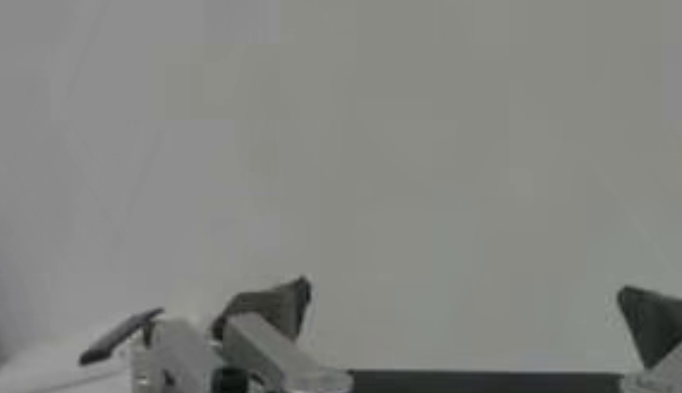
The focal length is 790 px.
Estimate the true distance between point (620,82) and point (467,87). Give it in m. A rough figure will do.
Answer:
0.13 m
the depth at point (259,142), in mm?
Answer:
719 mm
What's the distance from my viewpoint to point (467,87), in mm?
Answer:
658 mm
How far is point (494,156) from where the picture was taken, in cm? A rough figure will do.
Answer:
67 cm
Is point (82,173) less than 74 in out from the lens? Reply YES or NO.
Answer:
YES
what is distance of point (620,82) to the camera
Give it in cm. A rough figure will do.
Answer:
62 cm
